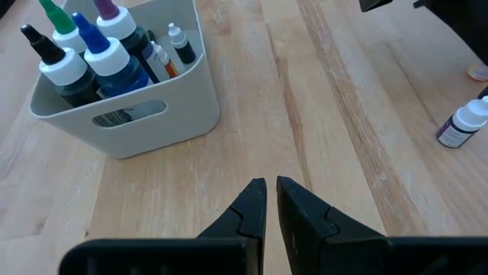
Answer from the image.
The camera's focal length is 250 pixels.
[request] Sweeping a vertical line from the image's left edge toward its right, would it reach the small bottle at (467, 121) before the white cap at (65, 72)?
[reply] No
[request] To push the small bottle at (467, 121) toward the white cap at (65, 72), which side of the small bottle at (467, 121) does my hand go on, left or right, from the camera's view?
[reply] Right
